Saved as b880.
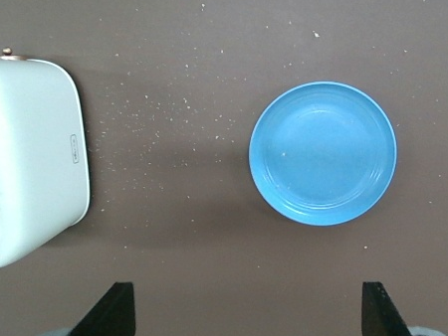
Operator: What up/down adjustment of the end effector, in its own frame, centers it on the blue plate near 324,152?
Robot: 1.8 cm up
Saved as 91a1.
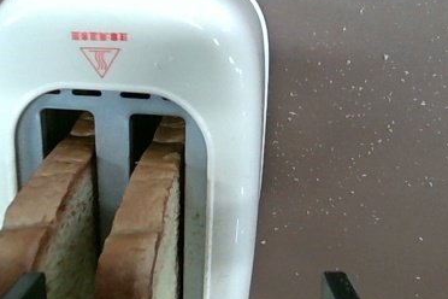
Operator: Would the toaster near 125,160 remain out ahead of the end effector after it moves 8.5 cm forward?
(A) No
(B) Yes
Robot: A
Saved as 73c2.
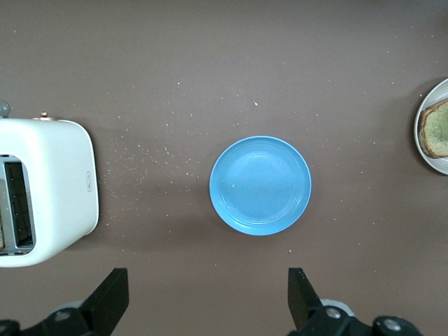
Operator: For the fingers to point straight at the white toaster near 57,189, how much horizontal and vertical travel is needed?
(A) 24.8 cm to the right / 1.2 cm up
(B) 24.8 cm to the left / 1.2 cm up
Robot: B
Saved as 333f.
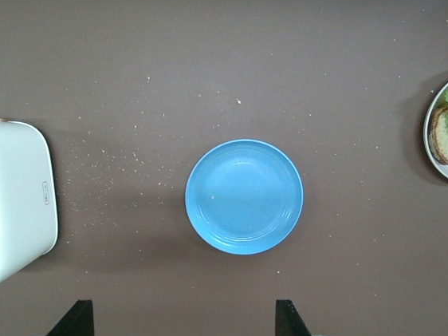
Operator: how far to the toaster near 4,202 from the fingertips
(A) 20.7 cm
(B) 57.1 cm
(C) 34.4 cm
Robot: C
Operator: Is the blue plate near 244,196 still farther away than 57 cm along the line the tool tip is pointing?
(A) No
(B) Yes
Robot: A
